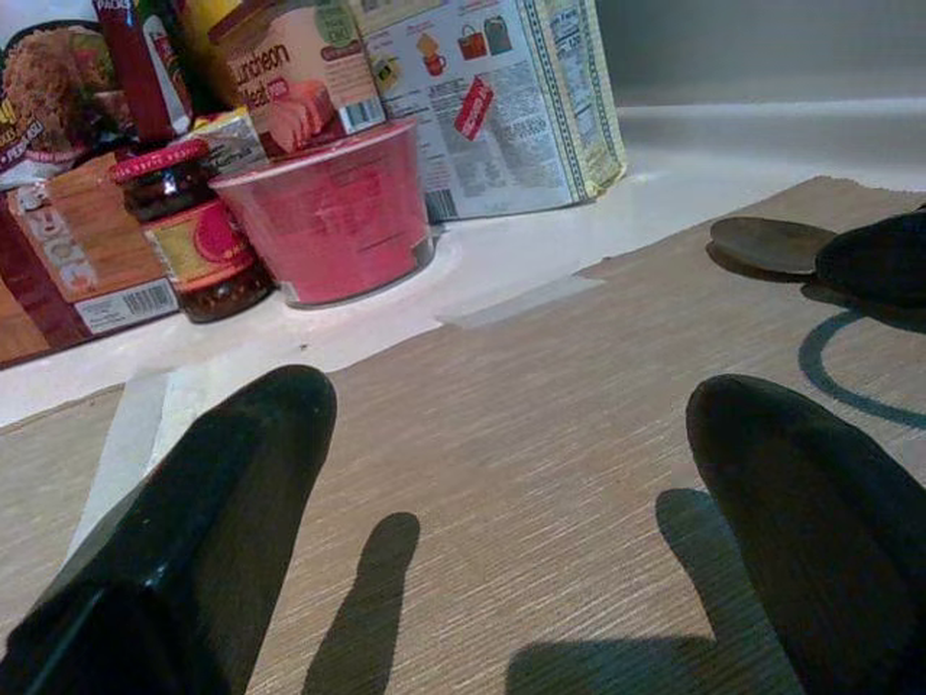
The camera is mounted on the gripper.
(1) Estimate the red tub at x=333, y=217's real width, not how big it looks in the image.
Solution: It measures about 10.3 centimetres.
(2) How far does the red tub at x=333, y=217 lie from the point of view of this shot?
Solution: About 32.3 centimetres.
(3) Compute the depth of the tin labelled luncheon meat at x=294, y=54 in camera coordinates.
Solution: Approximately 29.6 centimetres.
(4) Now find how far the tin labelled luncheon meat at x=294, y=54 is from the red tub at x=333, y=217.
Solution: About 8.3 centimetres, straight-line.
